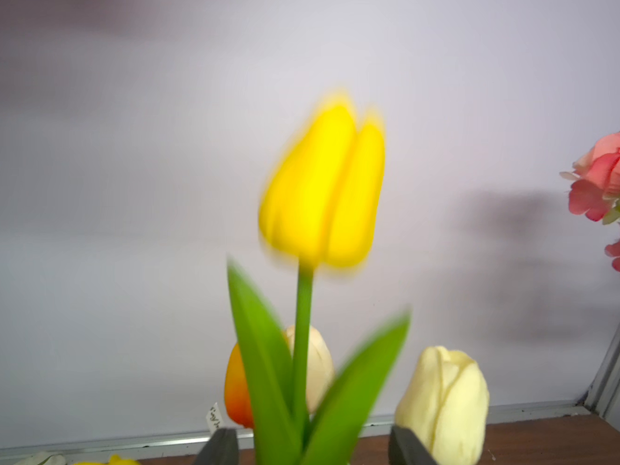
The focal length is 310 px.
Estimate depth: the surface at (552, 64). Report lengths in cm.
43.2 cm

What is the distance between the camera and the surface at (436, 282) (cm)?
48.1 cm

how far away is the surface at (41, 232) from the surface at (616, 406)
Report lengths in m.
0.983 m

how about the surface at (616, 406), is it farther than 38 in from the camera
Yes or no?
No

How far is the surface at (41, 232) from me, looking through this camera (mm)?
359 mm

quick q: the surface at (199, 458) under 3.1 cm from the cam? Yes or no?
No

